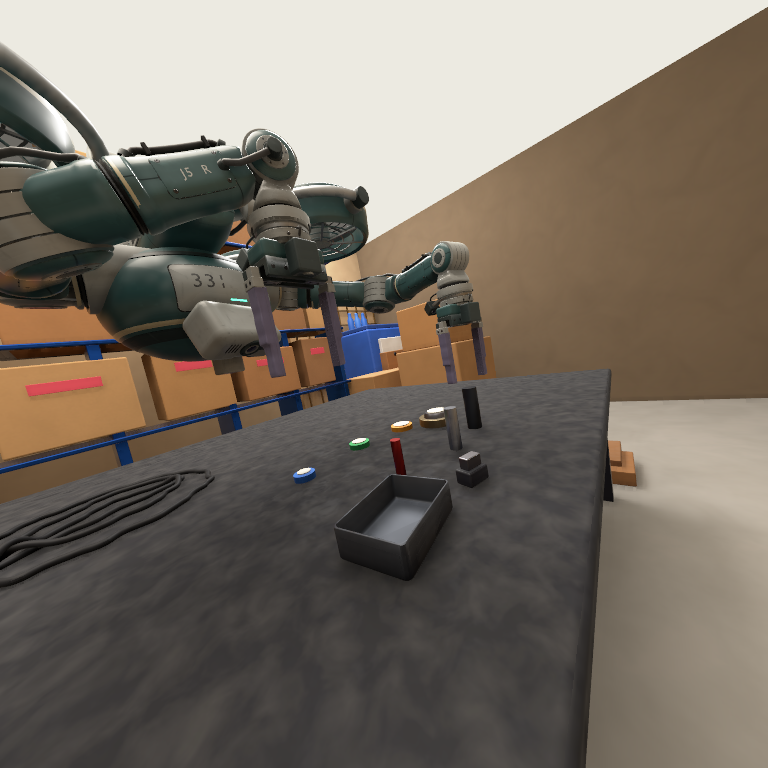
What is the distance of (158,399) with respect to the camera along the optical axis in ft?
6.57

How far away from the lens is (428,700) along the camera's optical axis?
234mm

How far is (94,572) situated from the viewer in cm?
51.1

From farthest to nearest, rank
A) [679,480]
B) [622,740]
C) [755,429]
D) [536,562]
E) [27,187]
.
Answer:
[755,429] > [679,480] > [622,740] > [536,562] > [27,187]

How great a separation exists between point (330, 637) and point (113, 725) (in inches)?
8.20

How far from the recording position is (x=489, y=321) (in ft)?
13.10

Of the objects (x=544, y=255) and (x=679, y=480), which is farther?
(x=544, y=255)

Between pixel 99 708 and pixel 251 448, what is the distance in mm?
1003

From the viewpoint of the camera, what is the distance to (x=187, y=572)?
0.46 meters

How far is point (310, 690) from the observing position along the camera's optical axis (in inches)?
10.14

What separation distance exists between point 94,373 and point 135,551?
1746 mm

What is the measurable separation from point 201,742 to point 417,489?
0.39 metres

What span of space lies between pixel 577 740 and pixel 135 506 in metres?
1.07

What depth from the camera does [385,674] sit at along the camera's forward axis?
0.849 feet

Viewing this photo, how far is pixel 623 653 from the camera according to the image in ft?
2.78

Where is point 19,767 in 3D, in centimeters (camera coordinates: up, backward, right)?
(-34.1, -24.1, -32.4)

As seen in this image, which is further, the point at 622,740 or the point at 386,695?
the point at 622,740

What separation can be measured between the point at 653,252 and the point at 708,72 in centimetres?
144.8

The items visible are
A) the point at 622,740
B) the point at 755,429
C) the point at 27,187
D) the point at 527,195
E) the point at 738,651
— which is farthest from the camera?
the point at 527,195

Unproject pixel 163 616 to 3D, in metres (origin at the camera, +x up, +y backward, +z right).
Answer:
(-0.324, -0.378, -0.307)

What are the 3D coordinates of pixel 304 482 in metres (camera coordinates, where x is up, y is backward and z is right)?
(-0.268, -0.739, -0.217)

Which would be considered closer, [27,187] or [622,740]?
[27,187]

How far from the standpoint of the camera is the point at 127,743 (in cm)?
24.4
